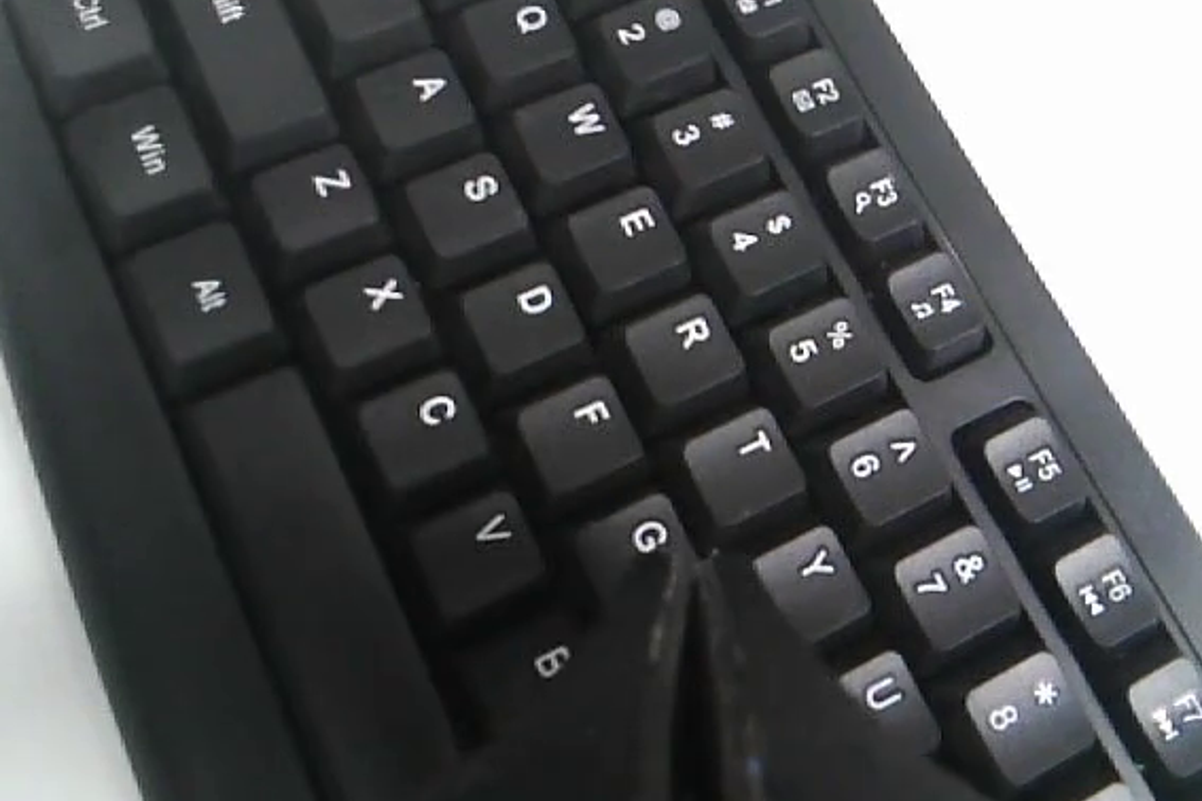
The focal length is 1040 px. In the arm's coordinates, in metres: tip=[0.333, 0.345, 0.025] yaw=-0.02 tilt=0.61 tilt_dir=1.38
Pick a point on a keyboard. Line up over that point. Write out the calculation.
Keyboard: pixel (458, 270)
Going straight down, the gripper lands at: (667, 679)
Error right in the picture ≈ -0.031 m
Error up in the picture ≈ 0.056 m
Picture right, in the arm's axes = (cos(yaw), sin(yaw)) = (cos(-0.02), sin(-0.02)) = (1.000, -0.020)
Picture up, in the arm's axes = (-sin(yaw), cos(yaw)) = (0.020, 1.000)
Move = error right · picture right + error up · picture up = -0.031 · (1.000, -0.020) + 0.056 · (0.020, 1.000) = (-0.030, 0.057) m
New position = tip + move = (0.333, 0.345) + (-0.030, 0.057) = (0.303, 0.402) m
Distance to move = √((-0.030)² + 0.057²) = 0.064 m
Lined up before moving (within 0.02 m)? 0.064 ≥ 0.02, so no
